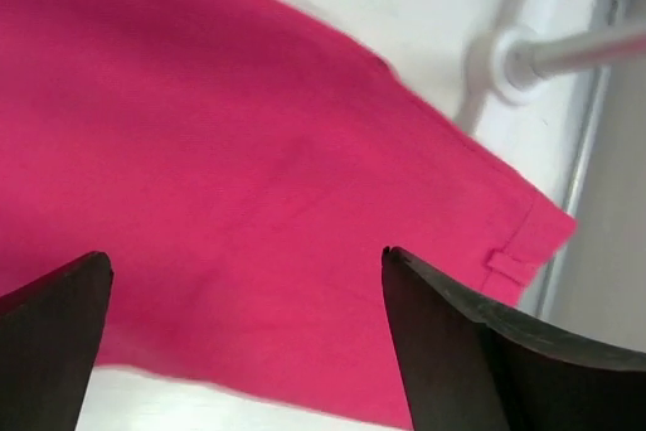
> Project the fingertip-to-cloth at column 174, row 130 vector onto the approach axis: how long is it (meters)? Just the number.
0.12
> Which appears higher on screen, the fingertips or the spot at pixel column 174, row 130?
the spot at pixel column 174, row 130
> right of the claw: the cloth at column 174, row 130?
no
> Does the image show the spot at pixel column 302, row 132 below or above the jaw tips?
above
